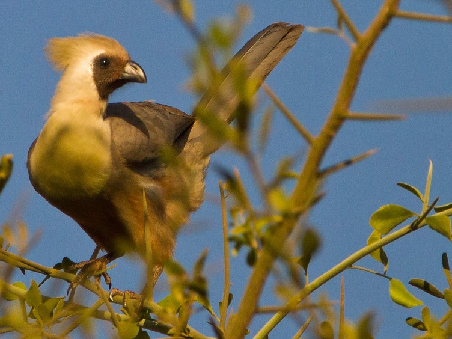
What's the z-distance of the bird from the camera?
It's 101.1 cm away.
